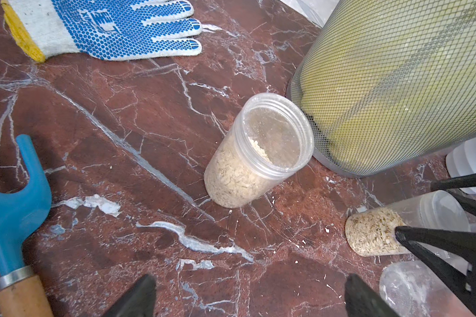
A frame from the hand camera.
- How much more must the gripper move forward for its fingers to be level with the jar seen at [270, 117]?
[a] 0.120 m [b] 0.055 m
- [a]
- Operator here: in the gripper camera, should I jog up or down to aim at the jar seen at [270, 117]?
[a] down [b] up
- [b]
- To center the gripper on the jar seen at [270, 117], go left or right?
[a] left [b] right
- [b]
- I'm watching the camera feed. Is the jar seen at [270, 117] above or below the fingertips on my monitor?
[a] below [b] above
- [b]
